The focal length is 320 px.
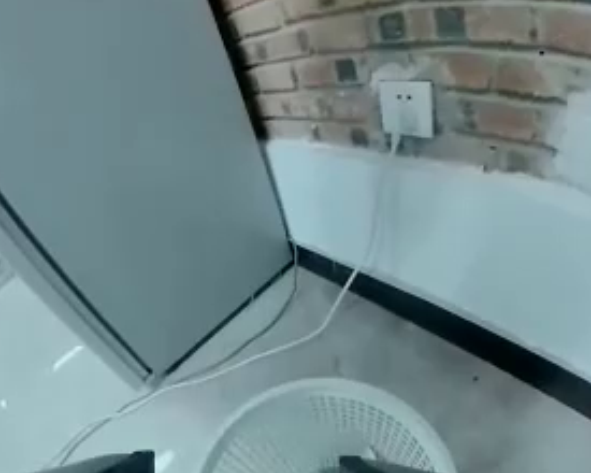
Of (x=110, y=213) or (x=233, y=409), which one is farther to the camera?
(x=233, y=409)

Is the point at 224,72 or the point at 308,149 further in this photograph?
the point at 308,149

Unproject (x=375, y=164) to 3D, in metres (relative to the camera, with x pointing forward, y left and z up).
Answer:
(0.612, -0.148, 0.135)

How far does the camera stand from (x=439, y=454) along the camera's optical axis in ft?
0.874

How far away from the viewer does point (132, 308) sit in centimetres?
59.7

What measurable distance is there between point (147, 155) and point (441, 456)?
0.622 metres

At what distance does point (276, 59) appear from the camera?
637mm

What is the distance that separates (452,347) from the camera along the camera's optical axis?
624 millimetres

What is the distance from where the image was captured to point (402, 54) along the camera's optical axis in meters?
0.467

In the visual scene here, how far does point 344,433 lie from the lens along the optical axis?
357mm

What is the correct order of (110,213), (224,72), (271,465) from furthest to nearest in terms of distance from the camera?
(224,72)
(110,213)
(271,465)

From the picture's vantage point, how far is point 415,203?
1.904 feet

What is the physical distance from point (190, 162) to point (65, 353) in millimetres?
783

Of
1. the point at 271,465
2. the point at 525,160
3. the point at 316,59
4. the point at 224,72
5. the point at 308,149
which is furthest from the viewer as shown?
the point at 308,149

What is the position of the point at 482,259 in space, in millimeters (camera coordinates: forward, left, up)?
(519, -312, -29)

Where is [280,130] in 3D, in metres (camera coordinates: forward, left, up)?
(0.756, 0.031, 0.248)

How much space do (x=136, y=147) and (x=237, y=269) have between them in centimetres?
37.6

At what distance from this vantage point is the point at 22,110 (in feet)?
1.258

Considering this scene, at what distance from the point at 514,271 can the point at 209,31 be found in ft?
2.231

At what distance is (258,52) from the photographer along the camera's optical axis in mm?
653

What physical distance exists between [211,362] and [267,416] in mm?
417

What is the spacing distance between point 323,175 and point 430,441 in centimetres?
55.1
